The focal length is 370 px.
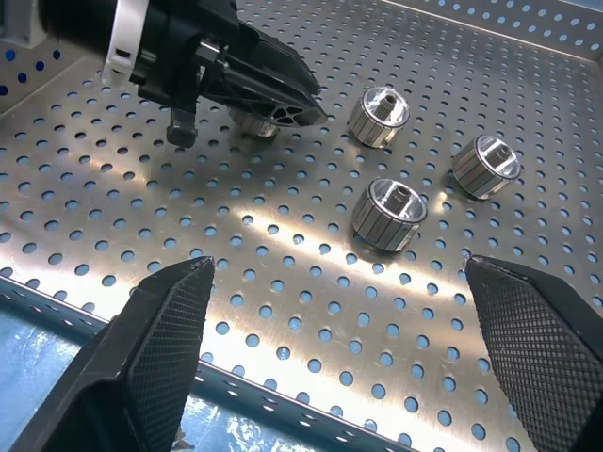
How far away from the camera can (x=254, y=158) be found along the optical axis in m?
0.266

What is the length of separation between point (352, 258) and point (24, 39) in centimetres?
19.7

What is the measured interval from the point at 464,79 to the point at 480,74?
26mm

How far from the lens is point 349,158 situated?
0.282 m

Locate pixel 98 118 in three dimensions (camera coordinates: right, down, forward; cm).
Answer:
(-14.3, -7.7, 26.6)

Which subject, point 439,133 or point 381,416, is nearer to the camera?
point 381,416

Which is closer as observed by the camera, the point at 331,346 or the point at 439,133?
the point at 331,346

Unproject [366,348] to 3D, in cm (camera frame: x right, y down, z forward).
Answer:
(3.7, 6.7, 20.0)

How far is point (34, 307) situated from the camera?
0.635 ft

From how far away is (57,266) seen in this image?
0.661 ft

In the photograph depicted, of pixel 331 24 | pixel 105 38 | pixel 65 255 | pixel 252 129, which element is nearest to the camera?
pixel 105 38

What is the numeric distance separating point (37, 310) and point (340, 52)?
1.086 feet

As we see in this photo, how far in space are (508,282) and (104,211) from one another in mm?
220

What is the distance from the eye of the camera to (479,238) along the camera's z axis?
0.844 feet

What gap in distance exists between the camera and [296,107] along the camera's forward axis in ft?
0.787

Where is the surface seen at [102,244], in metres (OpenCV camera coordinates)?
(-0.113, 0.012, 0.215)

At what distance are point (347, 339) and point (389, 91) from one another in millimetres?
182

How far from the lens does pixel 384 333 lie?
8.10 inches

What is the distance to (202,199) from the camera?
0.243m

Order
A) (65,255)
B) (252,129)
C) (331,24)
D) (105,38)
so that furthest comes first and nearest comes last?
(331,24) → (252,129) → (65,255) → (105,38)

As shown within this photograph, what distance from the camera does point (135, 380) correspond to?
61 mm

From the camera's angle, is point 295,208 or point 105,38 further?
point 295,208

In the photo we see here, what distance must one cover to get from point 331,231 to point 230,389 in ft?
0.366
